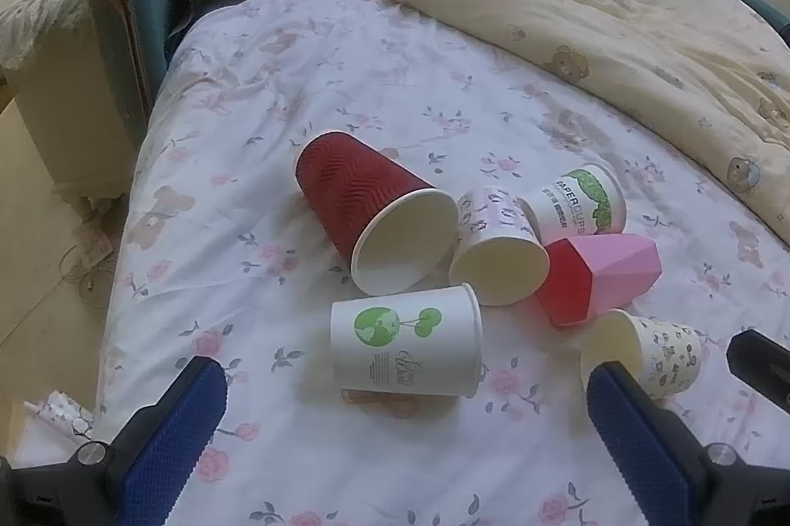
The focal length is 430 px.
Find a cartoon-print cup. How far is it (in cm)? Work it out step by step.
Position in the image: (408, 341)
Endpoints: (331, 340), (481, 340)
Size in pixels = 481 − 331 = 150 px
True size ≈ 8.1 cm
Depth = focal length × true size / size in pixels = 430 × 8.1 / 150 = 23.2 cm
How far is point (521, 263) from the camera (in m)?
0.288
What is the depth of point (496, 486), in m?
0.224
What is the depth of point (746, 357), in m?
0.118
